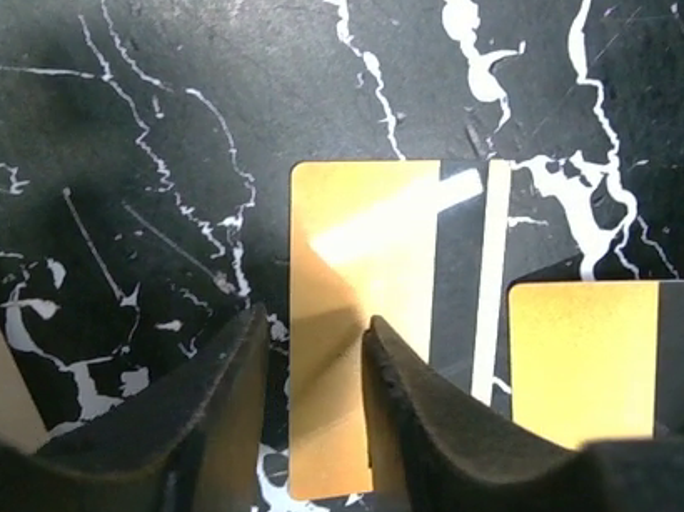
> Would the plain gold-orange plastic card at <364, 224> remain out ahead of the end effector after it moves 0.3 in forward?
Yes.
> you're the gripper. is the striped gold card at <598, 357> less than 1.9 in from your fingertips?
No.
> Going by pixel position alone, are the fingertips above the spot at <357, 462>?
Yes.
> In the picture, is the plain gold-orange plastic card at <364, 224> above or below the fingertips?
Above.
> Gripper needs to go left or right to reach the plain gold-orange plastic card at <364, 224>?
right
